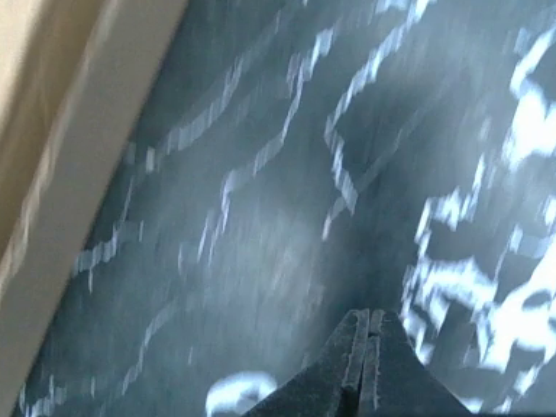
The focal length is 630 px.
Let me know the depth of the point at <225, 354>. I need it in centimetres. A rough figure will do. Write numbers in words. Seventeen centimetres.
Let me know the depth of the point at <487, 48>. I need it in centimetres. A rough figure will do. Write numbers in words. Fifteen centimetres.
Let me know the depth of the point at <314, 2>. I need it in centimetres. A rough figure will do. Write numbers in words. Sixteen centimetres.
Let me know the depth of the point at <71, 271>. I need it in centimetres. A rough figure will do. Write numbers in words. Seventeen centimetres.
Let me know the depth of the point at <238, 23>. I need it in centimetres. A rough figure will do. Write numbers in words. Sixteen centimetres.
Let me know the depth of the point at <404, 378>. I need it in centimetres. A rough figure will do. Write numbers in words. Nine centimetres.
does the camera sit more than 30 centimetres from the point at <555, 390> No.
